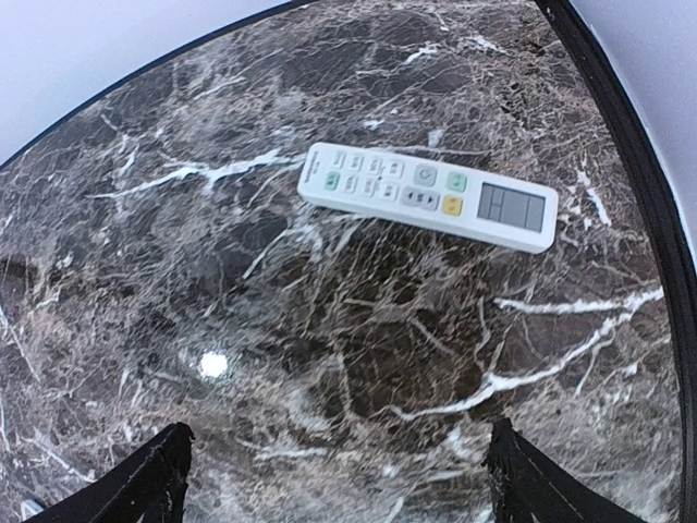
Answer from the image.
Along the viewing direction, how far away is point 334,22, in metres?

0.258

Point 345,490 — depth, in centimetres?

19.7

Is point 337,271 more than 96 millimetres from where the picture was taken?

Yes.

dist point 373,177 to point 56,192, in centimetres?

32.5

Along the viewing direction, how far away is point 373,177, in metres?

0.207

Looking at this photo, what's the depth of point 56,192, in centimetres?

30.3

